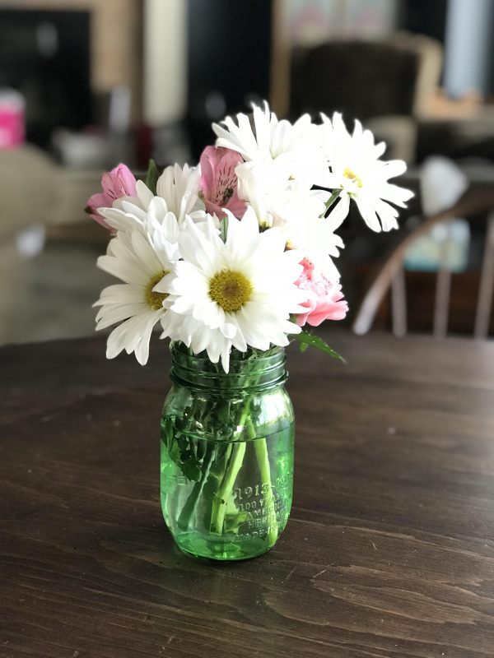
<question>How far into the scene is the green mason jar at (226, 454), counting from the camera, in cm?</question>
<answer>79.3 centimetres.</answer>
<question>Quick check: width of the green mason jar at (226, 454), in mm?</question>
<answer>80 millimetres.</answer>
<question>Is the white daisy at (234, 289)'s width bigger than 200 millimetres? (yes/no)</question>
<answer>No.</answer>
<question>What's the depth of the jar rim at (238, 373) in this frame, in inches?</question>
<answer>30.7 inches.</answer>
